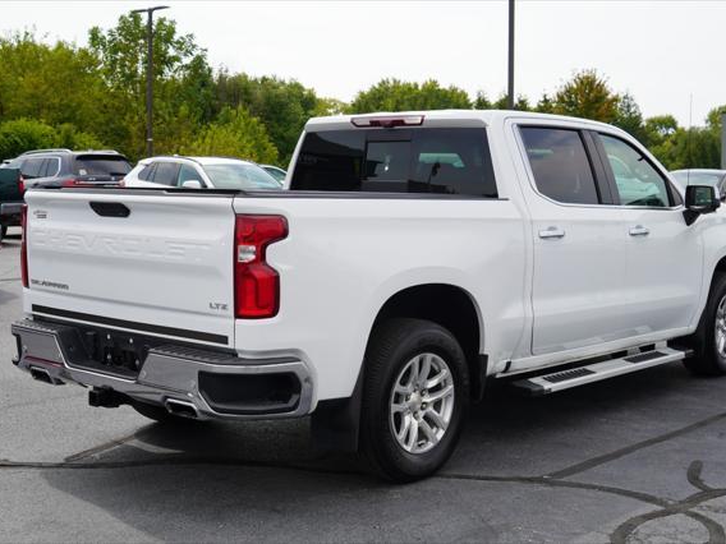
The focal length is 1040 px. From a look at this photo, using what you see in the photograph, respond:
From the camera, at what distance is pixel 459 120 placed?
601 centimetres

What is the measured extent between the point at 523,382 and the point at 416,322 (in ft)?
3.42

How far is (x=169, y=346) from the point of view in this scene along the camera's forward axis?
4.72m

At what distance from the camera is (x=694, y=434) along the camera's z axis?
6281mm

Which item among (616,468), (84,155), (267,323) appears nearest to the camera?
(267,323)

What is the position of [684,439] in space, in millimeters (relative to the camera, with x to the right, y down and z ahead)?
(1921, 1005, 6161)

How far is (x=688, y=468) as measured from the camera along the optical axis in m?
5.55

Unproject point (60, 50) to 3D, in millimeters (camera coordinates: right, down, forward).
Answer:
(-17507, -12846, 60289)

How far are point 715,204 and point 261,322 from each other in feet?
13.8

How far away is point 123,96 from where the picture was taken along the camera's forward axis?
58568 millimetres

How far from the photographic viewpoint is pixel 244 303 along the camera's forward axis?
4.46 metres

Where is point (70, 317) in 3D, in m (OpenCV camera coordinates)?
(-1.49, 0.23, 5.31)

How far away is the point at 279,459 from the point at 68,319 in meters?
1.36

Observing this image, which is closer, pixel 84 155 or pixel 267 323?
pixel 267 323

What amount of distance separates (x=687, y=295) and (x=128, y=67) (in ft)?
185

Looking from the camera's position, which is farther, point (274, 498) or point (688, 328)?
point (688, 328)

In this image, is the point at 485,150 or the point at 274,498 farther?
the point at 485,150

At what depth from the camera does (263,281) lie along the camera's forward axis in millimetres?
4449

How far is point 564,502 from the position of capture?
495 cm

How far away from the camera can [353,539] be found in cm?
446

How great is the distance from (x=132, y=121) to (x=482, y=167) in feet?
169

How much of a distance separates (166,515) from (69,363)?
932 millimetres

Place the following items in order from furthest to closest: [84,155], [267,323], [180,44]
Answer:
[180,44]
[84,155]
[267,323]
